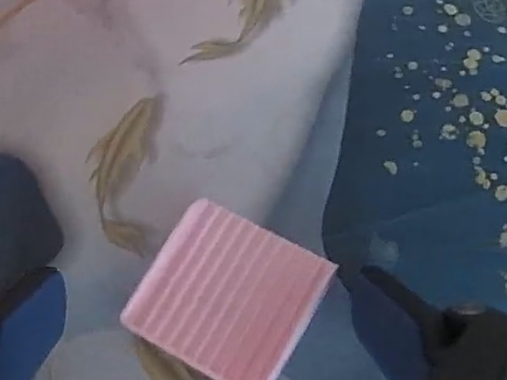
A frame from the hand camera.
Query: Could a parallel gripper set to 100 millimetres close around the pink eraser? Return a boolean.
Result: True
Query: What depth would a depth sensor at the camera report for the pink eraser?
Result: 164 millimetres.
